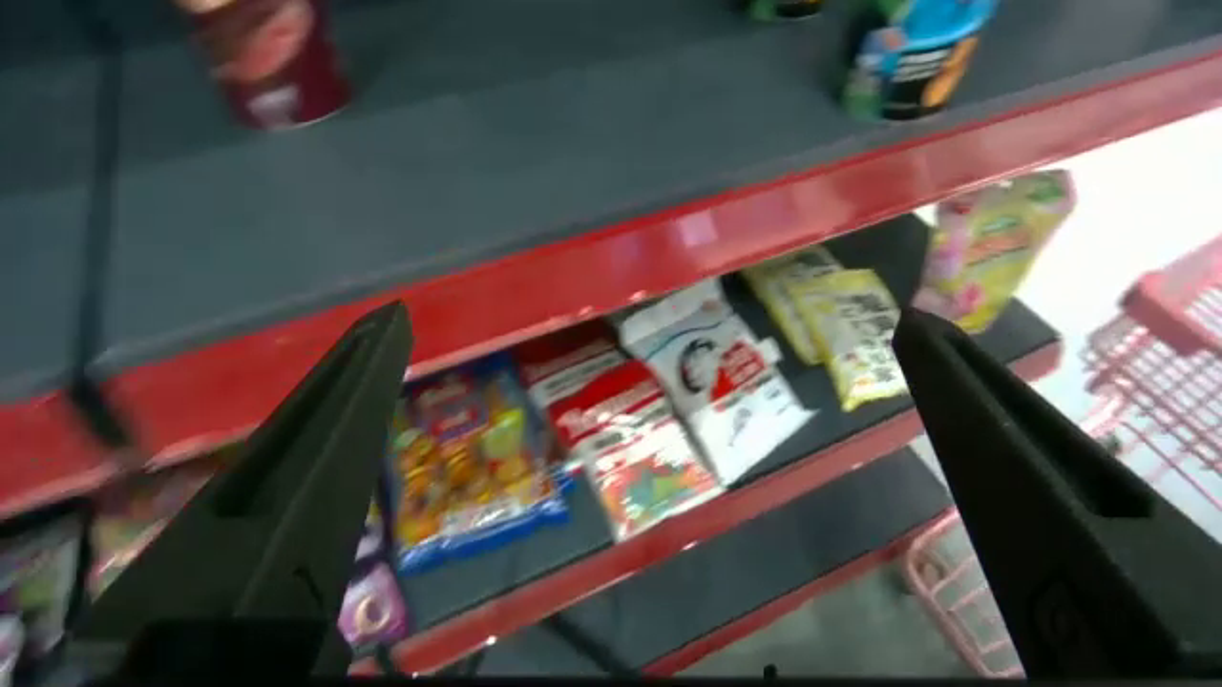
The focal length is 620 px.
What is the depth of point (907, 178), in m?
0.351
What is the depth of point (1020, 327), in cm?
80.2
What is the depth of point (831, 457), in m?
0.700
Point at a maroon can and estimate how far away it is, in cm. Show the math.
Position in the image: (260, 37)
Opposite edges: (212, 73), (325, 33)
Span in pixels = sqrt((325 - 212)^2 + (73 - 33)^2) = 120 px
True span ≈ 6.2 cm
Distance = focal length * true span / span in pixels = 620 * 6.2 / 120 = 32.0 cm
